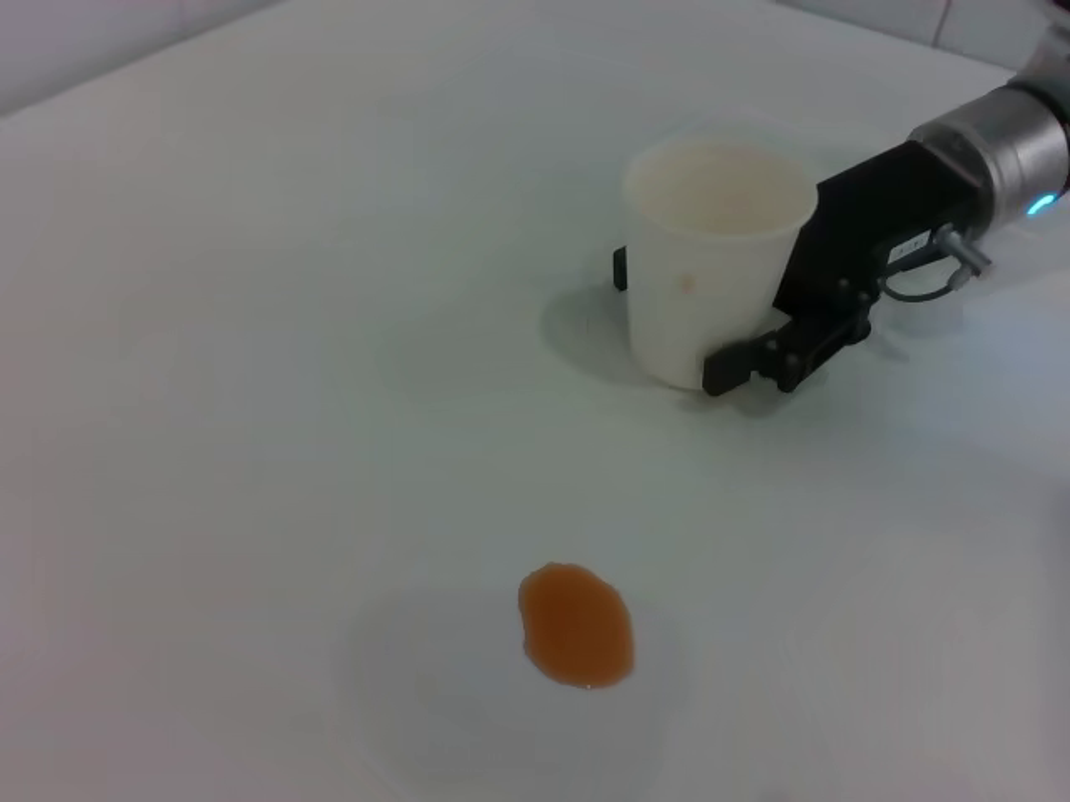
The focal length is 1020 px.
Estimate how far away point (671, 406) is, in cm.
41.3
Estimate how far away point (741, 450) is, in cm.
39.9
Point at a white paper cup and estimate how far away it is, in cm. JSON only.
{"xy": [711, 251], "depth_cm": 36.7}
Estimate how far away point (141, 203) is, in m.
0.470
